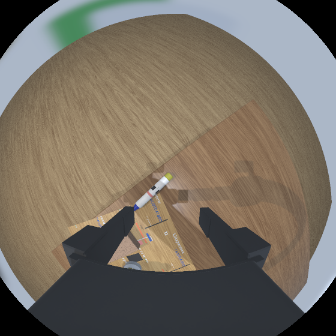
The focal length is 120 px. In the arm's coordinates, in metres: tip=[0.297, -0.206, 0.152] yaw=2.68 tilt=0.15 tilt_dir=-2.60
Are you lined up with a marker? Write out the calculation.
Marker: pixel (153, 191)
Going straight down, the gripper lands at: (162, 202)
Gap right in the image ~ -0.021 m
Gap up in the image ~ 0.028 m
Image right, in the arm's axes = (cos(yaw), sin(yaw)) = (cos(2.68), sin(2.68)) = (-0.895, 0.445)
Image up, in the arm's axes = (-sin(yaw), cos(yaw)) = (-0.445, -0.895)
Move = gap right * image right + gap up * image up = -0.021 * (-0.895, 0.445) + 0.028 * (-0.445, -0.895) = (0.006, -0.034) m
Target = tip + move = (0.297, -0.206) + (0.006, -0.034) = (0.303, -0.240) m
Length of the move = sqrt(0.006**2 + (-0.034)**2) = 0.035 m
Lined up (within 0.02 m)? 0.035 >= 0.02, so no
